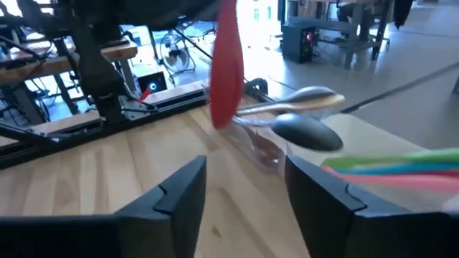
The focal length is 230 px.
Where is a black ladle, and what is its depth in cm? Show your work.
Pixel: (305, 132)
Endpoints: (274, 119), (342, 146)
Apparent size = √((342 − 274)² + (146 − 119)²) = 73 px
Real size ≈ 8.8 cm
Depth = focal length × real size ÷ apparent size = 230 × 8.8 ÷ 73 = 27.7 cm
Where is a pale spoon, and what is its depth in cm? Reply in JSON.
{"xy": [315, 97], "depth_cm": 38.7}
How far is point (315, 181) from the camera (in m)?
0.078
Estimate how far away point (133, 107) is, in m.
0.620
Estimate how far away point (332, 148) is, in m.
0.261
